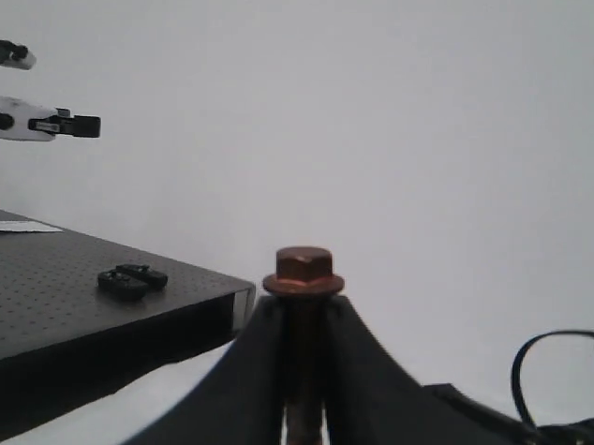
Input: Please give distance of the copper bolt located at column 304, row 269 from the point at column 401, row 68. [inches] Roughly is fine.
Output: around 28 inches
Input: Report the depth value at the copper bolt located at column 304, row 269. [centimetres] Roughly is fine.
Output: around 11 centimetres
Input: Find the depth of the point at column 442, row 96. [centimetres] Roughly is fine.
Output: around 72 centimetres
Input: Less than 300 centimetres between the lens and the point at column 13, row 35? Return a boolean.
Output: true
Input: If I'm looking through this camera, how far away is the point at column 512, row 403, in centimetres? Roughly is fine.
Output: around 69 centimetres
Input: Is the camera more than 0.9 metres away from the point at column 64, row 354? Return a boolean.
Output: false
